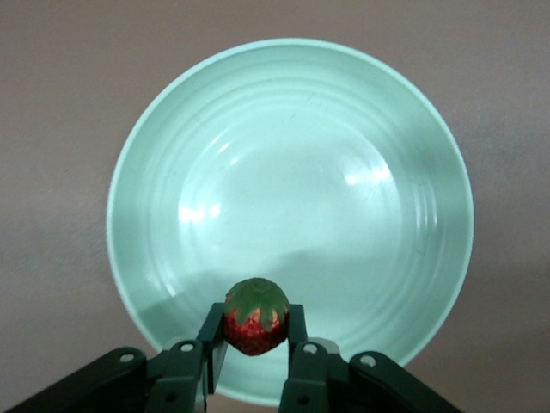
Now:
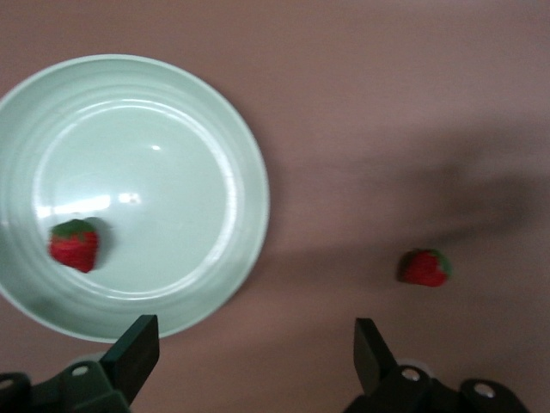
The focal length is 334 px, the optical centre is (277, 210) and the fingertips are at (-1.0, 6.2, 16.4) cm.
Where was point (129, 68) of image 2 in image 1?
[288, 56]
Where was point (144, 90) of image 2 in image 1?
[300, 84]
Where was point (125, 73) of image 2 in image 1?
[281, 64]
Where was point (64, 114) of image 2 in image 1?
[206, 121]
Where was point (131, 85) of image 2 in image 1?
[286, 79]
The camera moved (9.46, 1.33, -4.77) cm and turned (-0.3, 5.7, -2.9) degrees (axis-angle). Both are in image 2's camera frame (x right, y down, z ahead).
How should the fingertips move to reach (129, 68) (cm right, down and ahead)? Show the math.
Same point in image 1: (288, 56)
Lens distortion: small
Corrected for the turn = (288, 56) rotated by (0.3, -5.7, 2.9) degrees = (263, 54)
Disparity in x = 263 - 129 = 134 px
Pixels from centre = 263 - 277 = -14 px
Depth = (focal length * move right - pixels from centre * move ahead) / disparity = (334 * 9.46 - (-14) * (-4.77)) / 134 = (3159.64 - 66.78) / 134 = 3092.86 / 134 = 23.1 cm
Right of the camera ≈ -10.4 cm
Down from the camera ≈ -9.9 cm
From the fingertips = (right, down, depth) - fingertips = (-10.4, -9.9, 23.1) - (-1.0, 6.2, 16.4) = (-9.4, -16.1, 6.7) cm
Between the fingers? no
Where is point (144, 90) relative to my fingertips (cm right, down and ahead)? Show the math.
Same point in image 1: (300, 84)
Lens distortion: small
Corrected for the turn = (300, 84) rotated by (0.3, -5.7, 2.9) degrees = (273, 83)
Disparity in x = 273 - 144 = 129 px
Pixels from centre = 273 - 277 = -4 px
Depth = (focal length * move right - pixels from centre * move ahead) / disparity = (334 * 9.46 - (-4) * (-4.77)) / 129 = (3159.64 - 19.08) / 129 = 3140.56 / 129 = 24.3 cm
Right of the camera = (x - centre x) * depth / focal length = (144 - 277) * 24.3 / 334 = -9.7 cm
Down from the camera = (y - centre y) * depth / focal length = (90 - 210) * 24.3 / 334 = -8.7 cm
From the fingertips = (right, down, depth) - fingertips = (-9.7, -8.7, 24.3) - (-1.0, 6.2, 16.4) = (-8.7, -14.9, 7.9) cm
Between the fingers? no
